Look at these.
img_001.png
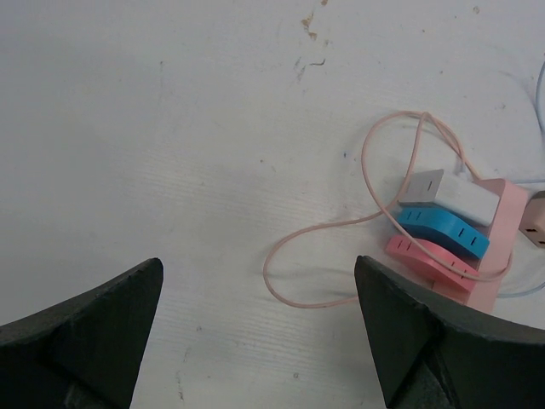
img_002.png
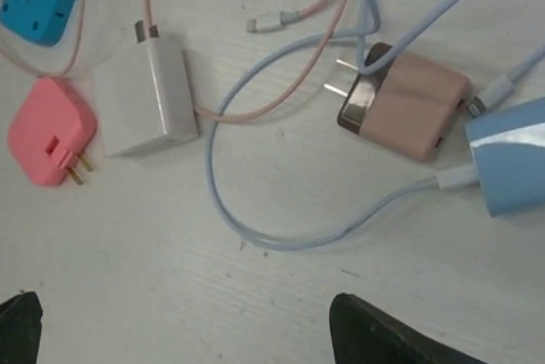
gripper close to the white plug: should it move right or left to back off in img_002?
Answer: right
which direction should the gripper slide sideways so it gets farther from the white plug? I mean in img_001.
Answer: left
